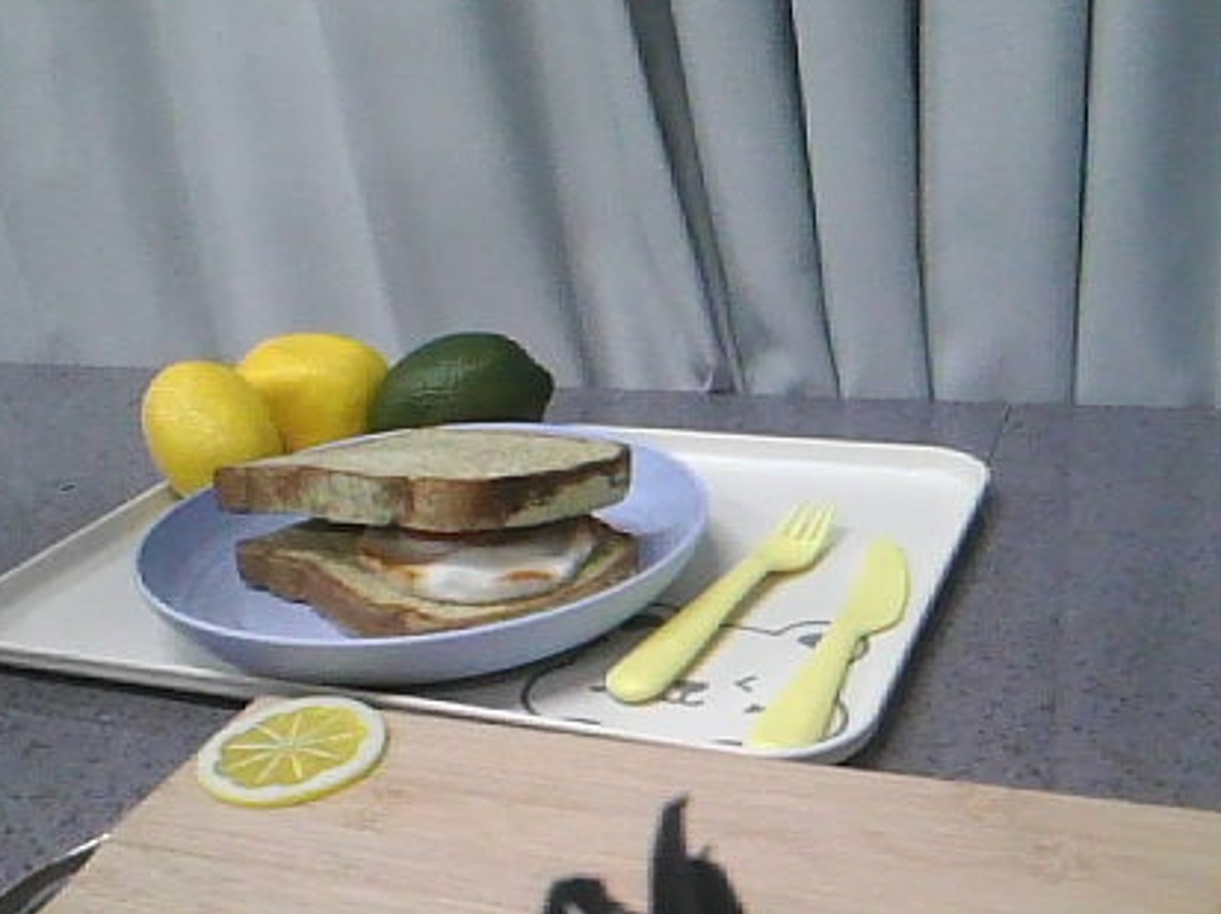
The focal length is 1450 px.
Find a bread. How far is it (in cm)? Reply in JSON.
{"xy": [436, 477], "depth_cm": 50.4}
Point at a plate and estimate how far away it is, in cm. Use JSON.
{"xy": [382, 661], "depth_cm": 48.4}
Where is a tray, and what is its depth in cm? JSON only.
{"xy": [69, 610], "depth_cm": 59.9}
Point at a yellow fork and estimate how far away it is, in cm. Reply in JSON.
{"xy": [660, 661], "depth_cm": 50.7}
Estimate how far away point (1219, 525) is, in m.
0.592
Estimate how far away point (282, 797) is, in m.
0.431
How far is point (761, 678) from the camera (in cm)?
50.4
